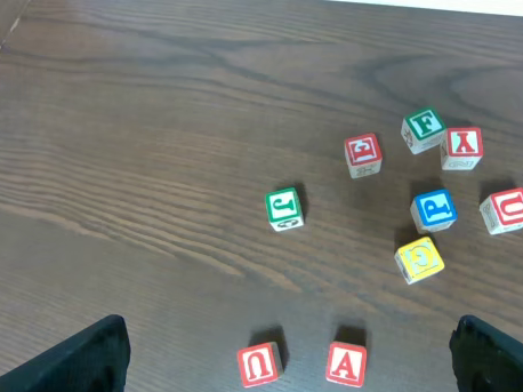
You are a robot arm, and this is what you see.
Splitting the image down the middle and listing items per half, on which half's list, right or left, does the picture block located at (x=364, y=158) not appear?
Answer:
Left
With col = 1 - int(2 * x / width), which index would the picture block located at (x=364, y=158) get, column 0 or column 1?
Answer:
Column 0
